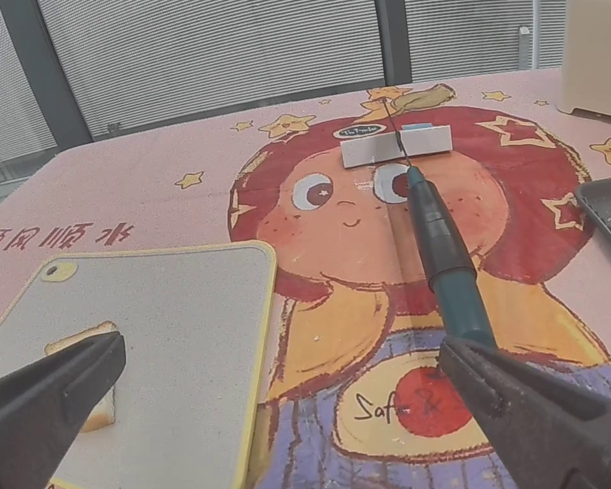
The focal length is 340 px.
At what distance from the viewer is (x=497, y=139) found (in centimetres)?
33.8

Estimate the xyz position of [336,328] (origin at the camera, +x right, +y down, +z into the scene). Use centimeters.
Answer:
(1.9, 5.3, 21.3)

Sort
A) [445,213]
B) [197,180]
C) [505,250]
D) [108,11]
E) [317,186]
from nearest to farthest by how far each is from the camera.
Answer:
1. [445,213]
2. [505,250]
3. [317,186]
4. [197,180]
5. [108,11]

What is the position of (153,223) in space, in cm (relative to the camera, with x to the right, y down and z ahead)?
(-16.2, -1.9, 34.2)

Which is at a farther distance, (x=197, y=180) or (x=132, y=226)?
(x=197, y=180)

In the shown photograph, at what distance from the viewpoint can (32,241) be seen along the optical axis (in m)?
0.356

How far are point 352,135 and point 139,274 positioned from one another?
0.961ft

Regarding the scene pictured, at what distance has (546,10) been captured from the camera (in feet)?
2.891

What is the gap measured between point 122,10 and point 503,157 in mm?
1388

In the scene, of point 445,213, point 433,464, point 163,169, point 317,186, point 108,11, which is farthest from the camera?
point 108,11

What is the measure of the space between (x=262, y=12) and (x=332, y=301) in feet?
3.847

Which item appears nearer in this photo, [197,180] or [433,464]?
[433,464]

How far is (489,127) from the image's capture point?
36.1 cm

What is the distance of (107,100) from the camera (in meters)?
1.237

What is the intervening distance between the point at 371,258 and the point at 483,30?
1193 mm

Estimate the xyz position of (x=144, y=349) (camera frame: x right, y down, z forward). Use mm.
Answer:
(-109, 76, 219)

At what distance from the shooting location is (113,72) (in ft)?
3.795

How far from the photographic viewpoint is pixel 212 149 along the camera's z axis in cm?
45.9

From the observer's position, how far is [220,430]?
172 millimetres

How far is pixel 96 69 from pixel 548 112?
5.082ft

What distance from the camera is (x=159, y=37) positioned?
1067 millimetres

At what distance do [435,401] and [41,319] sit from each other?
1.004ft

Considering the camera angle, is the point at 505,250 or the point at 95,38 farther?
the point at 95,38
